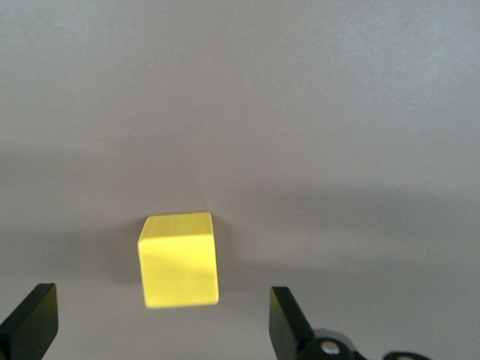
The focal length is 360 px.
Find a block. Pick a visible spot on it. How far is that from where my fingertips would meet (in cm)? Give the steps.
Where the fingertips would meet: pixel (166, 295), depth ≈ 16.4 cm
Block: pixel (179, 259), depth ≈ 24.1 cm
Forward = object depth - fingertip depth = 24.1 - 16.4 = 7.7 cm
Right of the fingertips ≈ 0.3 cm
Down from the fingertips ≈ 0.4 cm
Straight-line distance = √(forward² + right² + down²) = √(7.7² + 0.3² + 0.4²) = 7.7 cm
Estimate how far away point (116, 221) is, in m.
0.286
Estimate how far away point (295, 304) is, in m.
0.131
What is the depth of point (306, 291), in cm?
29.4
